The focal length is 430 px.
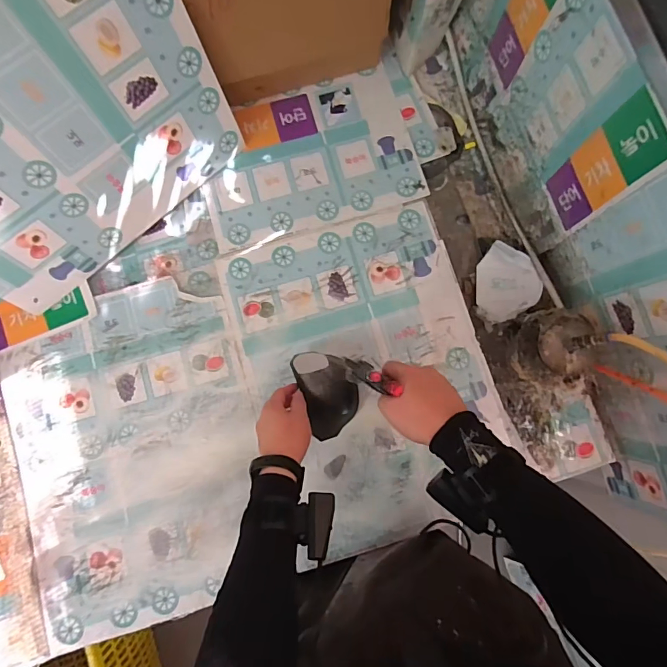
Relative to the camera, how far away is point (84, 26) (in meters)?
0.508

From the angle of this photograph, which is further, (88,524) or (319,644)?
(88,524)

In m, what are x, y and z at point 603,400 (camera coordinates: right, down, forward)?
(0.454, 0.113, 0.718)

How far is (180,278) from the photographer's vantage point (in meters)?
0.756

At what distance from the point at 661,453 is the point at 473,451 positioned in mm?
397

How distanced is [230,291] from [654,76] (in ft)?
2.072

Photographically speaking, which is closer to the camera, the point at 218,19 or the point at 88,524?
the point at 218,19

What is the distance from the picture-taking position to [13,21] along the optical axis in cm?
46.7

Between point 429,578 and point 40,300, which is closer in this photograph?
point 429,578

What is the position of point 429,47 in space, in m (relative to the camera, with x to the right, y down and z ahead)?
(0.176, -0.524, 0.782)

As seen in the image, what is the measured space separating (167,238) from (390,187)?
41.1cm

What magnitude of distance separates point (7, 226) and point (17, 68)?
21.4 centimetres

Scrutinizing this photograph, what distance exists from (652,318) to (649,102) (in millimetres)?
263

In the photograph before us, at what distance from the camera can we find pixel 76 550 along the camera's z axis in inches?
26.66

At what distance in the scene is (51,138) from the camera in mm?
566

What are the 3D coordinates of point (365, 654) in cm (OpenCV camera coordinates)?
(3.0, 29.9, 39.7)

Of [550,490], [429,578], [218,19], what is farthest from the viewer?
[218,19]

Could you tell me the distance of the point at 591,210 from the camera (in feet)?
1.997

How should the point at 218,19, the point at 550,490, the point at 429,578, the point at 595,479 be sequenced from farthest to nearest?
the point at 595,479 > the point at 218,19 > the point at 429,578 > the point at 550,490

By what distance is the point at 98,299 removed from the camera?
0.740 metres

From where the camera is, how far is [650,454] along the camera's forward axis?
0.653 metres

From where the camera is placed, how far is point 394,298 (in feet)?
2.436

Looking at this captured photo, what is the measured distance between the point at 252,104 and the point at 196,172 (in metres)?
0.184
